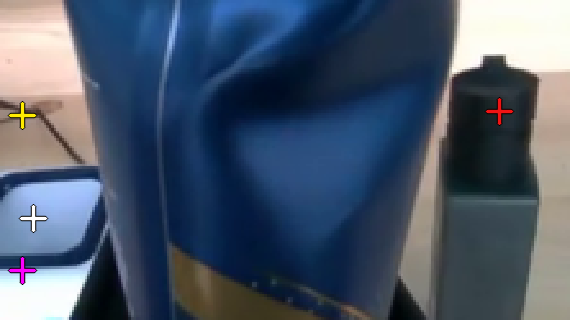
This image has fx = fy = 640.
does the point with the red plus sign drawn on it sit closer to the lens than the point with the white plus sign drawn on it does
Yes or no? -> Yes
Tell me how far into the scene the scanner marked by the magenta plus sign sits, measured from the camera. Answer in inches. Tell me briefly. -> 11.5 inches from the camera.
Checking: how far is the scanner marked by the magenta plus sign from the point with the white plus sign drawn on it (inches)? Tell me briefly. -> Somewhere around 1.9 inches.
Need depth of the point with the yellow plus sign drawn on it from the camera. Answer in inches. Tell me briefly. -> 26.1 inches.
